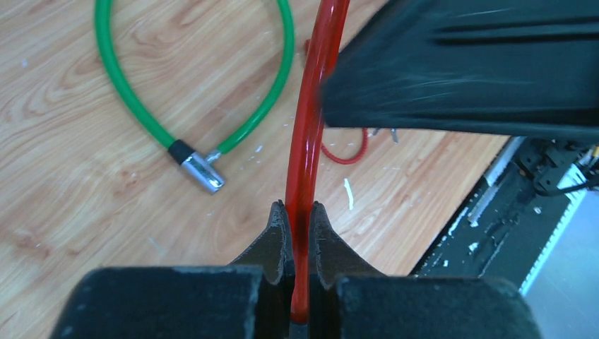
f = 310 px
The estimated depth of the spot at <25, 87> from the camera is 10.4 inches.
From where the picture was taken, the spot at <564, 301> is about 15.1 inches away.
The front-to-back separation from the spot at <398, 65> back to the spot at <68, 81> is 7.7 inches.
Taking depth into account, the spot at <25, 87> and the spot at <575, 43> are 14.4 inches apart.
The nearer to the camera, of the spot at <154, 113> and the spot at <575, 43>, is the spot at <575, 43>.
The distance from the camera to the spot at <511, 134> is 3.0 inches.
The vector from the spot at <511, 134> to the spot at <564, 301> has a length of 17.6 inches.
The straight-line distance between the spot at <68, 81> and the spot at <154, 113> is 3.1 inches.
